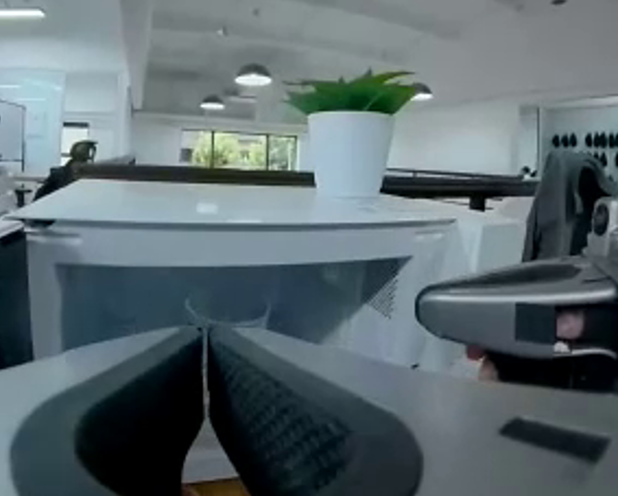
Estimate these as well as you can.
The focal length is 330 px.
[request] Estimate the camera's range to the spot at pixel x=201, y=46. (in m)
[reply] 5.5 m from the camera.
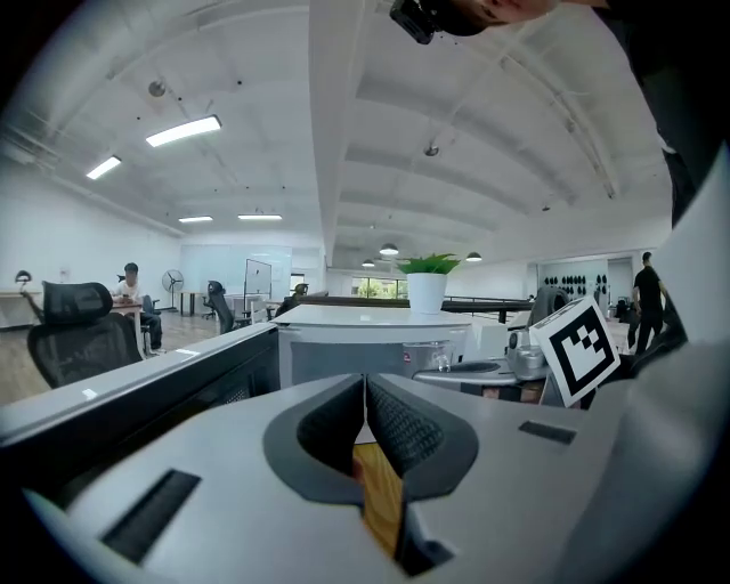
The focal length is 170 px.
[request] Estimate the camera's range to the spot at pixel x=438, y=211. (in m)
[reply] 5.2 m from the camera.
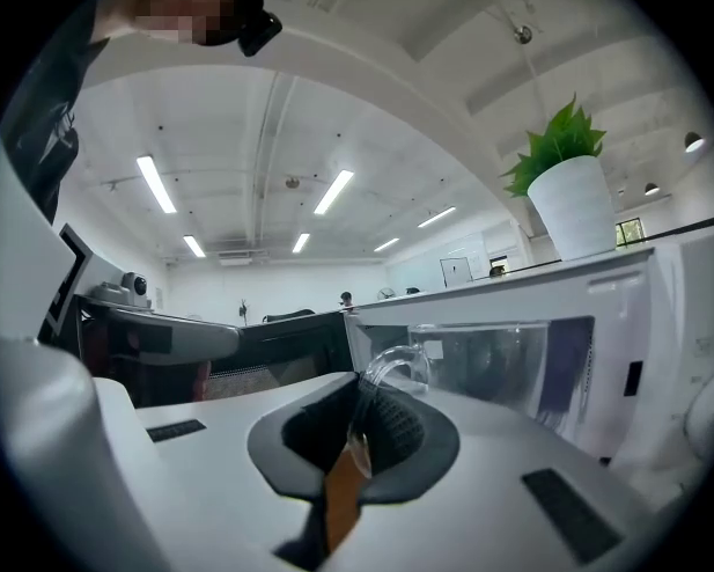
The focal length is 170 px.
[request] Estimate the camera's range to the spot at pixel x=234, y=154. (in m)
[reply] 2.1 m from the camera.
